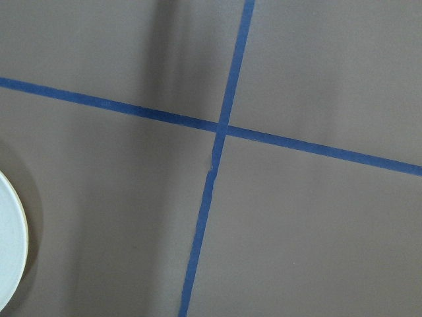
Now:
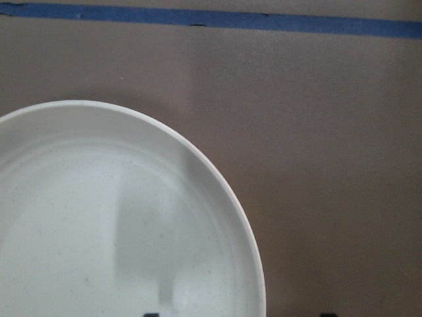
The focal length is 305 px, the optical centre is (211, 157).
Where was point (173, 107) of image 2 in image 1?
[1, 137]
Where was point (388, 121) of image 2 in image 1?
[119, 159]
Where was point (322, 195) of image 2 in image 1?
[81, 195]
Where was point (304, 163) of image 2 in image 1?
[72, 177]
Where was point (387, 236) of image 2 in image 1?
[112, 219]
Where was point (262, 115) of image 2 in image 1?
[52, 148]
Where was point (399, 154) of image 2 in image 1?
[123, 177]
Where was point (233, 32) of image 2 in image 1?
[38, 97]
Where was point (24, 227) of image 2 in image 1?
out of view
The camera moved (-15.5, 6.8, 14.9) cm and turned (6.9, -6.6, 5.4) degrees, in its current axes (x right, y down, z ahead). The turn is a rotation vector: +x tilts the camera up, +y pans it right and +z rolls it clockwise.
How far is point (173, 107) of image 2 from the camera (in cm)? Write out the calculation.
Match in image 1: (1, 137)
Lens distortion: small
Without the rotation = (1, 137) rotated by (-6.9, 6.6, -5.4) degrees = (49, 191)
Disparity in x = 49 - 173 = -124 px
Pixels from centre = 49 - 211 = -162 px
Depth = (focal length * move right - pixels from centre * move ahead) / disparity = (305 * (-15.5) - (-162) * 14.9) / (-124) = (-4727.5 - (-2413.8)) / (-124) = -2313.7 / (-124) = 18.7 cm
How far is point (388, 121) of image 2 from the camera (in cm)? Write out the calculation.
Match in image 1: (119, 159)
Lens distortion: small
Without the rotation = (119, 159) rotated by (-6.9, 6.6, -5.4) degrees = (158, 202)
Disparity in x = 158 - 388 = -230 px
Pixels from centre = 158 - 211 = -53 px
Depth = (focal length * move right - pixels from centre * move ahead) / disparity = (305 * (-15.5) - (-53) * 14.9) / (-230) = (-4727.5 - (-789.7)) / (-230) = -3937.8 / (-230) = 17.1 cm
